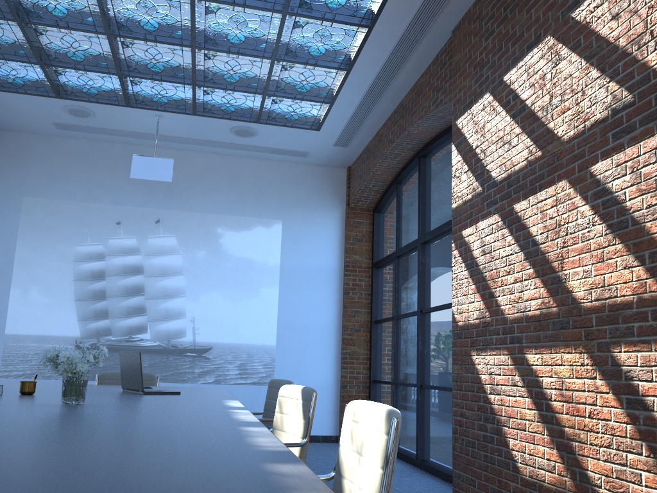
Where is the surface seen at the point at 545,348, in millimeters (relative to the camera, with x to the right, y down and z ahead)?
(1273, 463, 3333)

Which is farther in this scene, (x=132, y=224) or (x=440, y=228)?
(x=132, y=224)

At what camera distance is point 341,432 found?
2.08 meters

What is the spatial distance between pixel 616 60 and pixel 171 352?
631 centimetres

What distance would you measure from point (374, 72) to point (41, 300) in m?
5.08

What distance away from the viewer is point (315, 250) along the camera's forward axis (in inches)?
326

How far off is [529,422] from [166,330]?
5414mm

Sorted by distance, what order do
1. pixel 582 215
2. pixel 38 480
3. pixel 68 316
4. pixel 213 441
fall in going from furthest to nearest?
pixel 68 316 → pixel 582 215 → pixel 213 441 → pixel 38 480

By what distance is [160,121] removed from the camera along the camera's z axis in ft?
23.4

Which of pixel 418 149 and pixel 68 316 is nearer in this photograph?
pixel 418 149

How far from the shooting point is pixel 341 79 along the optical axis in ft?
19.6

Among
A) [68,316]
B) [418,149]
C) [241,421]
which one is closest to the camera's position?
[241,421]

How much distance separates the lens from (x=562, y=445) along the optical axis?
3119 mm

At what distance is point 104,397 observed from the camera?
3.41 metres

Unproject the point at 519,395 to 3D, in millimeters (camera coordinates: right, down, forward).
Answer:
(1199, 790, 3570)

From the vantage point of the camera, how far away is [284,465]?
1.29 meters

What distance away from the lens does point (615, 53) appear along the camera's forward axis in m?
2.92

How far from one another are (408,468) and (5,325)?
17.4 feet

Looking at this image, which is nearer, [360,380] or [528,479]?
[528,479]

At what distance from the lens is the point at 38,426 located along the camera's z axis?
1855 millimetres

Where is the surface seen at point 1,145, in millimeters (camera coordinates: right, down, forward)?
(-4351, -1647, 7567)

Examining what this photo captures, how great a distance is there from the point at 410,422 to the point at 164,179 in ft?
13.3

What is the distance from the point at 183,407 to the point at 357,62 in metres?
4.03
